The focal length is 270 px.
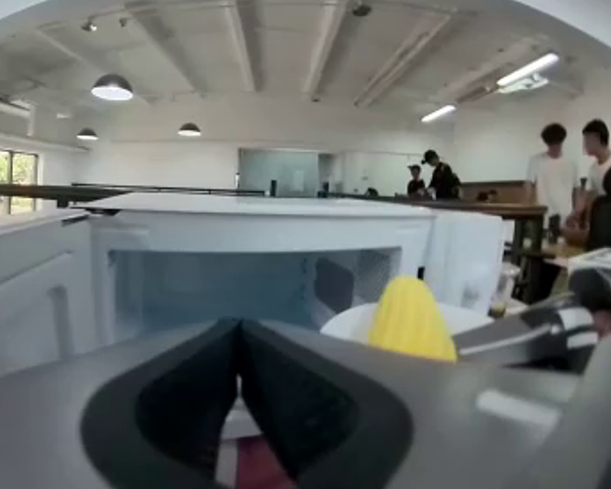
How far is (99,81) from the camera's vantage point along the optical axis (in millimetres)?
1807

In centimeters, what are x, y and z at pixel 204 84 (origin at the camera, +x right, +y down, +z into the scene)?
(-154.2, -258.0, 363.7)

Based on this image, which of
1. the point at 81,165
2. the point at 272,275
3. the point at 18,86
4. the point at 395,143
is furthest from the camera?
the point at 395,143

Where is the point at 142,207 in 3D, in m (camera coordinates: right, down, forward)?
(-0.122, -0.025, 0.178)

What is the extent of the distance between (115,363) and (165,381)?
0.050 feet

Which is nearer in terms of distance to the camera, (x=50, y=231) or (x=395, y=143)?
(x=50, y=231)

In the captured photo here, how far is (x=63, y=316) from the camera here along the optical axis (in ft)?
0.401

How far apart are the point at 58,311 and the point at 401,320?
22.3 cm

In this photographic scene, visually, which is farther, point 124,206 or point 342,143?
point 342,143

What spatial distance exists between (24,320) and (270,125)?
4.698 metres

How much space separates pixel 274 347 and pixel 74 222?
0.455 feet

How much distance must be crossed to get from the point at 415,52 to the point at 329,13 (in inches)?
55.56

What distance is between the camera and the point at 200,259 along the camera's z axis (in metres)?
0.446

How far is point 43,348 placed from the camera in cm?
10.7

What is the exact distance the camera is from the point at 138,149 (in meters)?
3.774

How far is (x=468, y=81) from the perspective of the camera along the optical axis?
3.854 m

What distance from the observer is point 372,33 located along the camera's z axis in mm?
2905

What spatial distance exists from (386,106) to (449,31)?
2.013 m

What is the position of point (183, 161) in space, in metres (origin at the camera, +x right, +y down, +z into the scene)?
(-1.998, -1.354, 3.995)

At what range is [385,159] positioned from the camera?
16.009 ft

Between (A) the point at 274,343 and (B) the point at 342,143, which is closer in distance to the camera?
(A) the point at 274,343

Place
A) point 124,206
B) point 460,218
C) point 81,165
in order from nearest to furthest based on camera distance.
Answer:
1. point 124,206
2. point 460,218
3. point 81,165

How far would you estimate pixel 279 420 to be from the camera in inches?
3.78
